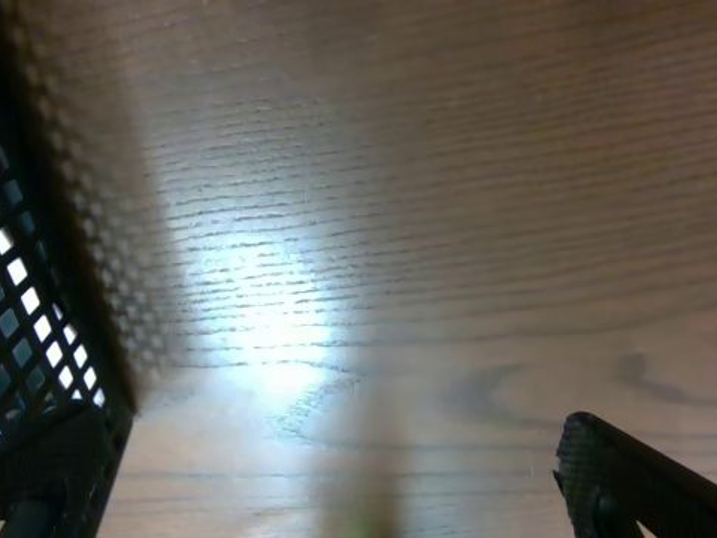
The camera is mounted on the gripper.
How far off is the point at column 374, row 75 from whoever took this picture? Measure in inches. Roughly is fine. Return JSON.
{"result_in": 7}
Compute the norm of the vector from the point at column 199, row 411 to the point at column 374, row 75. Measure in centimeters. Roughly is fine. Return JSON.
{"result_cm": 18}
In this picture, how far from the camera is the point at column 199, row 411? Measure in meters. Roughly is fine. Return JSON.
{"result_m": 0.25}
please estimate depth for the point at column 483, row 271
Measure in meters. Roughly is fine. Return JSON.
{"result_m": 0.21}
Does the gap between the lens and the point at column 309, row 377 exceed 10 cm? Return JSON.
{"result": true}
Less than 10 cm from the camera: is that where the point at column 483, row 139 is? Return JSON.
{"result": false}
